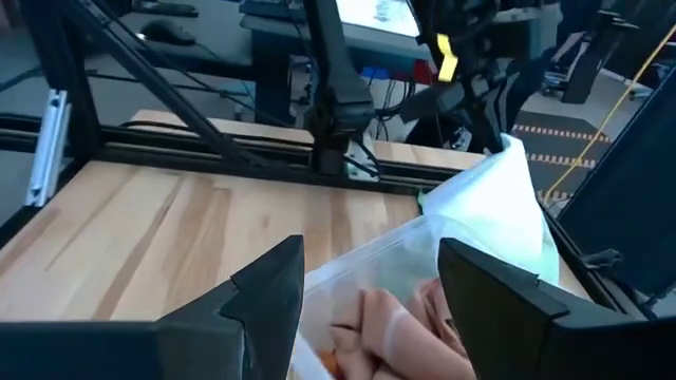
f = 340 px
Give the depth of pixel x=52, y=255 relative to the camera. 14.7 in.
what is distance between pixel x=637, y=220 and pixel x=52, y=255 84.0 in.
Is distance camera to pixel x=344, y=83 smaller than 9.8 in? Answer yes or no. No.
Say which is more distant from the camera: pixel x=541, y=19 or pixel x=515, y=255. Pixel x=515, y=255.
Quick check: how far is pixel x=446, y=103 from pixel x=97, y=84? 22.5 in.
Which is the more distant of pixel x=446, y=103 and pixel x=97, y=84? Pixel x=97, y=84.
